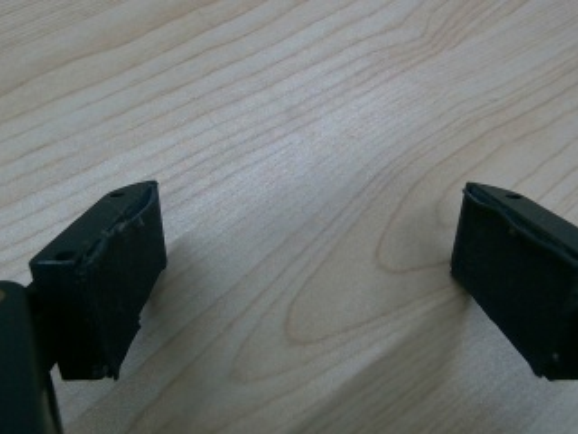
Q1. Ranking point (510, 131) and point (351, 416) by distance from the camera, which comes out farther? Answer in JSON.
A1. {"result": "point (510, 131)"}

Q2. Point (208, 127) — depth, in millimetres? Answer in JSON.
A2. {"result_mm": 117}

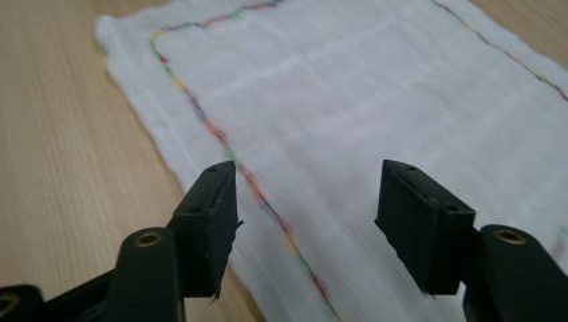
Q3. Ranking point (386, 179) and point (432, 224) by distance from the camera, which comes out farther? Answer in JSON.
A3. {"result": "point (386, 179)"}

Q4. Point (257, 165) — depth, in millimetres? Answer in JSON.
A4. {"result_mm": 152}

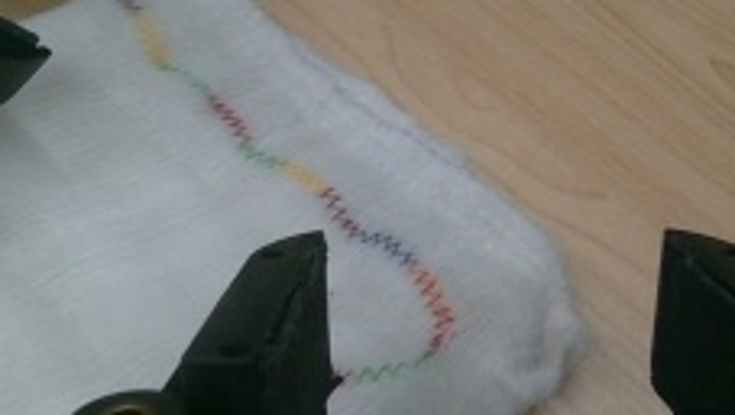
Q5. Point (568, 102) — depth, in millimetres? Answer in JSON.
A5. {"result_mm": 184}

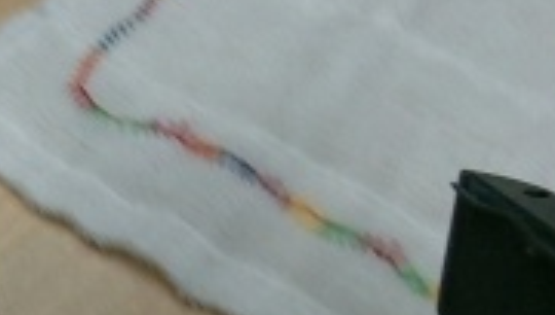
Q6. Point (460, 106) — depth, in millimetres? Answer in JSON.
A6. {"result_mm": 179}

